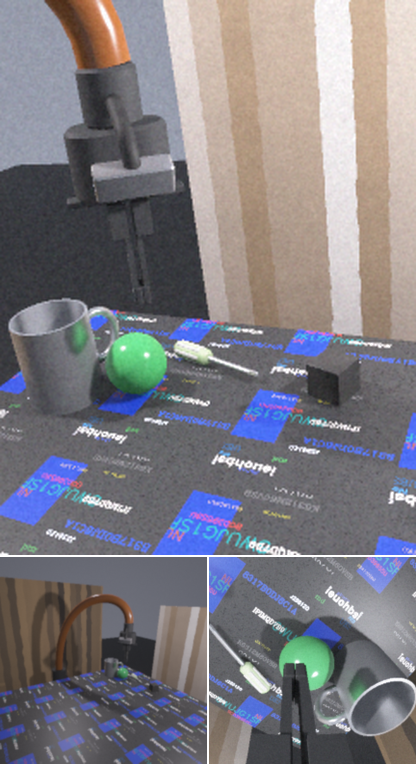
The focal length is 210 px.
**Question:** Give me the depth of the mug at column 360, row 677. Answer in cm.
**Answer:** 21.7

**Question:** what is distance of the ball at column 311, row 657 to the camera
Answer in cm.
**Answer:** 21.9

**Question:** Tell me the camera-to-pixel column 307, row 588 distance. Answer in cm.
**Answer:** 24.0

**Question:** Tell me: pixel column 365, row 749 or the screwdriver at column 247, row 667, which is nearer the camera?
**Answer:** screwdriver at column 247, row 667

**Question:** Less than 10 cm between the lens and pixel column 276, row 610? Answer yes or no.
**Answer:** no

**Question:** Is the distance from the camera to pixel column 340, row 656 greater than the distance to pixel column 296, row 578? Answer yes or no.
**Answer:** yes

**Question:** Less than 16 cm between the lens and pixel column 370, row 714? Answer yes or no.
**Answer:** no

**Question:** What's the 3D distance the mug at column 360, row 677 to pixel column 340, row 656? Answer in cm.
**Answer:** 6.4

